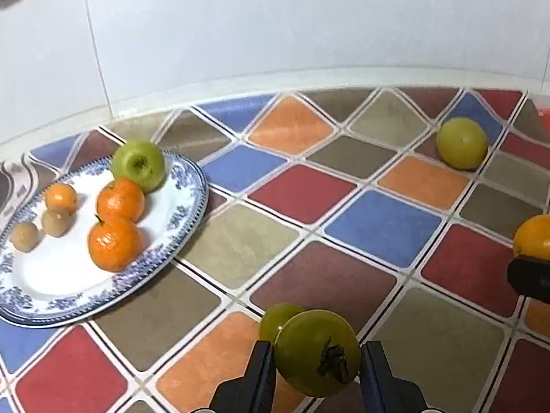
Is the green tomato more than 1 cm wide, edge to edge? (Y/N) Y
Between the green tomato and the cloth, which is nearer the lens? the green tomato
Could you work out the distance between the glazed white plate at (x=45, y=296) and the green tomato at (x=318, y=353)? In cm, please. 22.4 cm
